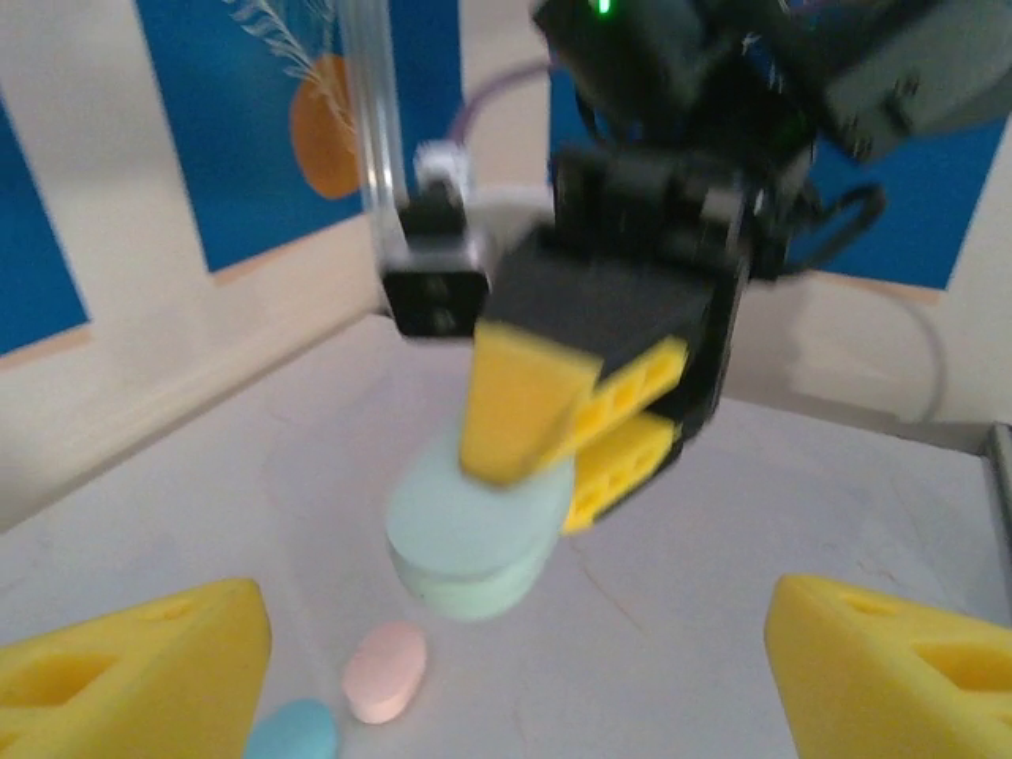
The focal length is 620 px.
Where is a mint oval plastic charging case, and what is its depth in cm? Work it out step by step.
Location: (475, 538)
Edge pixels: (388, 507), (554, 547)
Size in the image = sqrt((554 - 388)^2 + (547 - 507)^2) = 171 px
True size: about 4.2 cm
Depth = focal length * true size / size in the image = 620 * 4.2 / 171 = 15.2 cm
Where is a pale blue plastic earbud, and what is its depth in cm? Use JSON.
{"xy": [291, 731], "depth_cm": 32.9}
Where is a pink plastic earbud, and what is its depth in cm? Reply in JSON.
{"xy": [385, 669], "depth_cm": 36.1}
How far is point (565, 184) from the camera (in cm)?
18.6
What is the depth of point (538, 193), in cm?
21.8
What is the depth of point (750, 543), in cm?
47.6
